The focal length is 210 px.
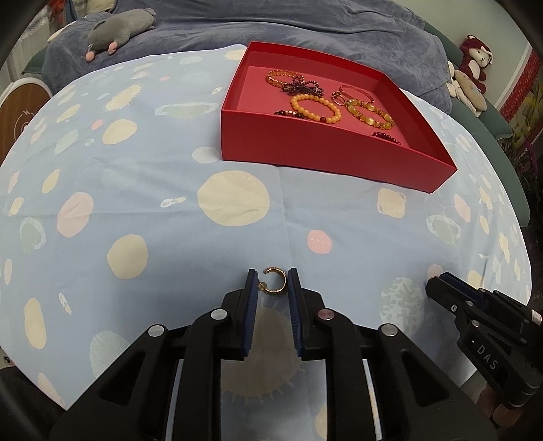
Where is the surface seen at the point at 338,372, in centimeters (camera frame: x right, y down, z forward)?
(2.0, 4.6, 4.9)

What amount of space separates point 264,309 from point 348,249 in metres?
0.075

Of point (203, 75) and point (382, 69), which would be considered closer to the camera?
point (203, 75)

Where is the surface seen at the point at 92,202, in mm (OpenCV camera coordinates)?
(-155, -15, 131)

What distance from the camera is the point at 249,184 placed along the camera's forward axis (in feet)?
0.528

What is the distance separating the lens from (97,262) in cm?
11.1

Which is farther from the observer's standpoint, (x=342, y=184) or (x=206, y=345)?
(x=342, y=184)

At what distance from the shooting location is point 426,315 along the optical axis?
0.129 metres

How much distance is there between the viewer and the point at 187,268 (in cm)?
12.4

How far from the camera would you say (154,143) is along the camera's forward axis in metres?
0.169

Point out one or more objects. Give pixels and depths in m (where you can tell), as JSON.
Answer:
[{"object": "grey plush toy", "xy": [118, 32]}, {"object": "red box", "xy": [322, 149], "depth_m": 0.155}]

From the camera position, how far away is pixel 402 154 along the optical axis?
15.0cm

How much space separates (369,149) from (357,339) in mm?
141

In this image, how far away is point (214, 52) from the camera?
31.2 cm

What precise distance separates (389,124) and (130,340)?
0.364m

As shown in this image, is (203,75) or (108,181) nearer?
(108,181)

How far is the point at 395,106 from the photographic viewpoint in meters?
0.253

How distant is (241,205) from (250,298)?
0.075 metres
